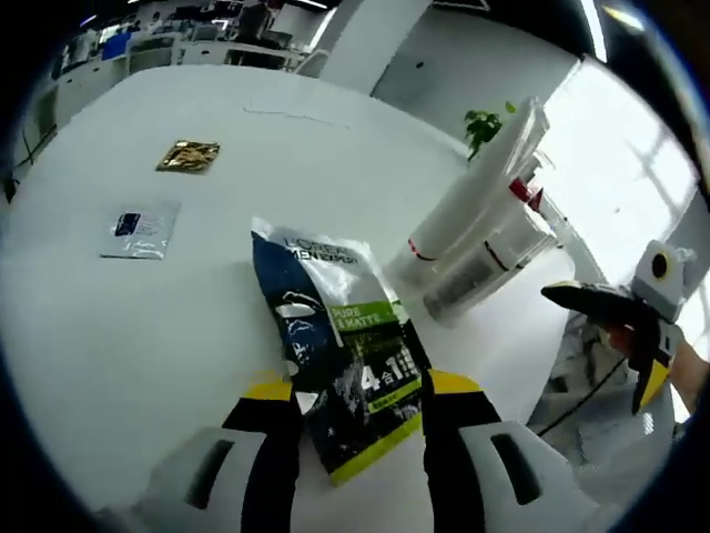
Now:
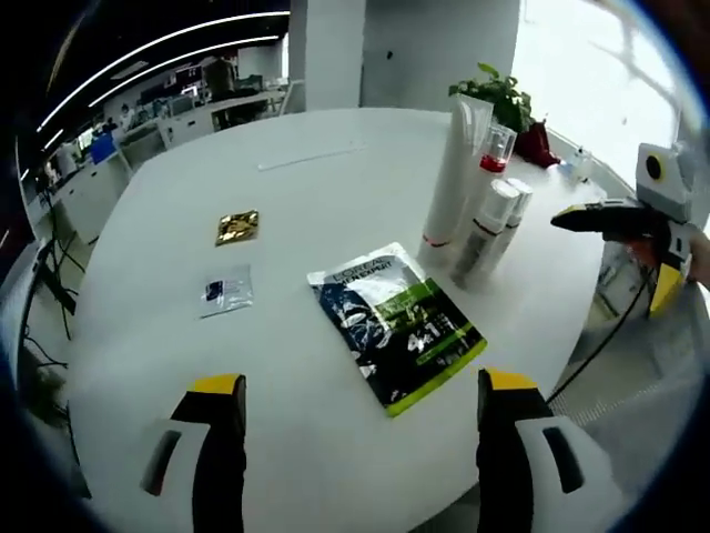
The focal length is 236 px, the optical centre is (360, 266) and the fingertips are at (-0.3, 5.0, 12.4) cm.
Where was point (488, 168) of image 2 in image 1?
[517, 192]
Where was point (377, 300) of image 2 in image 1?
[333, 299]
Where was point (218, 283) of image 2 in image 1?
[135, 215]
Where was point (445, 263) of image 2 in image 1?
[421, 283]
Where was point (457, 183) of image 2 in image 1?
[482, 192]
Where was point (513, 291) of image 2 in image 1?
[484, 339]
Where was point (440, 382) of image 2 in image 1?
[395, 441]
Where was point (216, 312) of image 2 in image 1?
[119, 255]
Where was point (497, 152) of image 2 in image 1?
[528, 179]
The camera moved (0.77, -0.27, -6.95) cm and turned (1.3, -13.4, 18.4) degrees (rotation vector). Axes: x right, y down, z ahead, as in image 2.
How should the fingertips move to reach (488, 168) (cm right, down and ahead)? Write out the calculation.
In image 1: (517, 192)
Lens distortion: noticeable, but triangulation still works here
Corrected for the turn = (517, 192) rotated by (-1.3, 13.4, -18.4) degrees = (569, 120)
Shift in x = 569 - 488 = 81 px
Pixels from centre = 569 - 360 = 209 px
Depth = (focal length * move right - pixels from centre * move ahead) / shift = (236 * 0.77 - 209 * (-6.95)) / 81 = (181.72 - (-1452.55)) / 81 = 1634.27 / 81 = 20.2 cm
Right of the camera: about 13.3 cm
Down from the camera: about -10.2 cm
Offset = (right, down, depth) - fingertips = (13.3, -10.2, 20.2) - (-0.3, 5.0, 12.4) = (13.6, -15.2, 7.8) cm
Would the fingertips close on that exact spot? no
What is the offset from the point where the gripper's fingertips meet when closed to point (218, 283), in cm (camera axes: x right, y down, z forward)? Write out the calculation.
In image 1: (135, 215)
Lens distortion: too large to triangulate
Depth: about 23.5 cm
Right of the camera: about -16.3 cm
Down from the camera: about 1.9 cm
Offset = (right, down, depth) - fingertips = (-16.3, 1.9, 23.5) - (-0.3, 5.0, 12.4) = (-16.0, -3.1, 11.1) cm
Would the fingertips close on that exact spot? no
